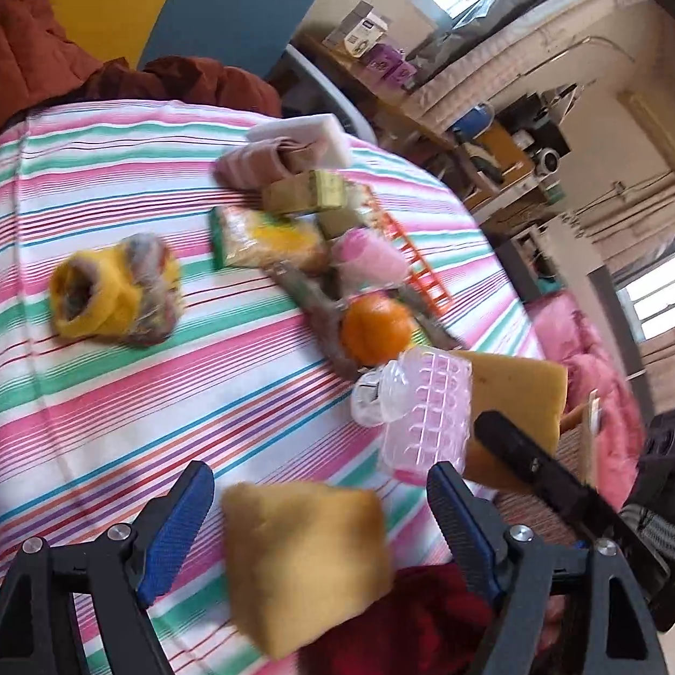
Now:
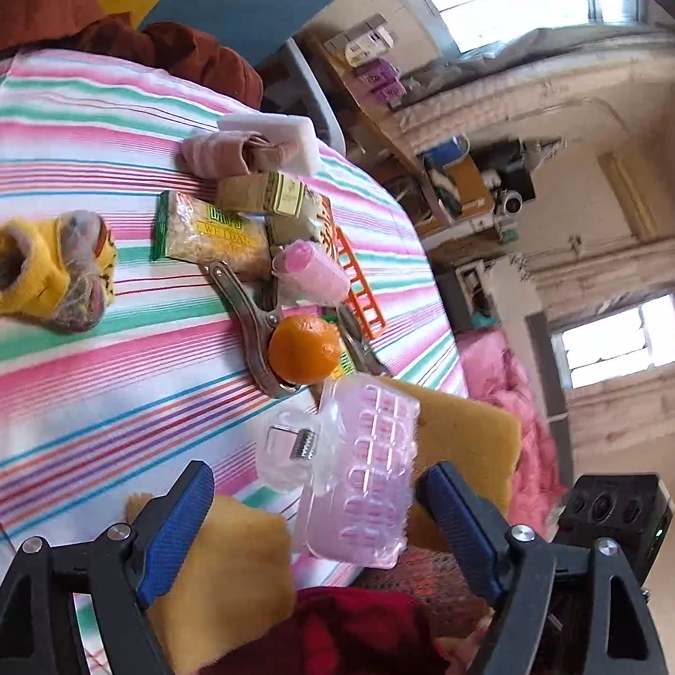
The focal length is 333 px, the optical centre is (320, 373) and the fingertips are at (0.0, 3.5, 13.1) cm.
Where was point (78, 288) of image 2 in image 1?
[150, 302]
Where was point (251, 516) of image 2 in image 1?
[339, 498]
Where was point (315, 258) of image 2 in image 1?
[370, 243]
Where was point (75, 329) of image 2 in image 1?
[152, 341]
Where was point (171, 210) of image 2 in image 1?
[223, 223]
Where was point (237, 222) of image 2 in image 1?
[288, 223]
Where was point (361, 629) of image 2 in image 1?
[459, 609]
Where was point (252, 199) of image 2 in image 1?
[298, 199]
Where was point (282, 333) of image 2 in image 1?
[351, 318]
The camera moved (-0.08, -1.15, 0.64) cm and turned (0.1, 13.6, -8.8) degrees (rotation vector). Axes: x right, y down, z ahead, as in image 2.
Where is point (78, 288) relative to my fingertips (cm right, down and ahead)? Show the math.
Same point in image 1: (150, 302)
Lens distortion: too large to triangulate
Estimated depth ≈ 11.2 cm
Right of the camera ≈ -10.4 cm
Down from the camera ≈ -3.7 cm
From the fingertips = (right, down, depth) - fingertips = (-10.4, -3.7, 11.2) - (0.0, 3.5, 13.1) = (-10.4, -7.2, -1.9) cm
Would closing now pinch that exact spot? no
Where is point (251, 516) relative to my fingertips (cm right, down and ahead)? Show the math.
Same point in image 1: (339, 498)
Lens distortion: too large to triangulate
Estimated depth ≈ 14.3 cm
Right of the camera ≈ -3.2 cm
Down from the camera ≈ 6.7 cm
From the fingertips = (right, down, depth) - fingertips = (-3.2, 6.7, 14.3) - (0.0, 3.5, 13.1) = (-3.2, 3.2, 1.2) cm
Would closing now pinch that exact spot? no
